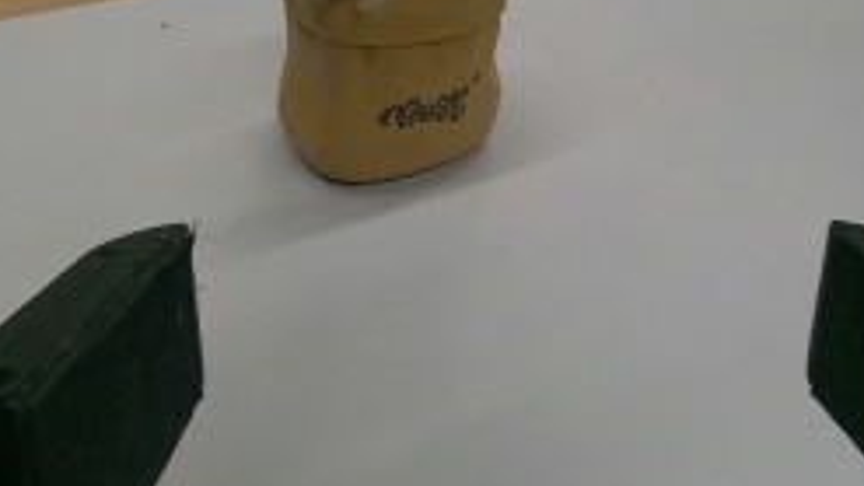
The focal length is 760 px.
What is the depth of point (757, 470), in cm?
20.7
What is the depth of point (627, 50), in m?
0.363
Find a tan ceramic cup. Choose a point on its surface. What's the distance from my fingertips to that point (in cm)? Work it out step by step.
Where the fingertips would meet: pixel (492, 267), depth ≈ 11.4 cm
Tan ceramic cup: pixel (386, 92), depth ≈ 25.9 cm
Ahead = object depth − fingertip depth = 25.9 − 11.4 = 14.5 cm
Right of the fingertips ≈ -2.4 cm
Down from the fingertips ≈ -5.0 cm
Distance = √(ahead² + right² + down²) = √(14.5² + (-2.4)² + (-5.0)²) = 15.5 cm
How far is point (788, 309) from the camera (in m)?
0.249
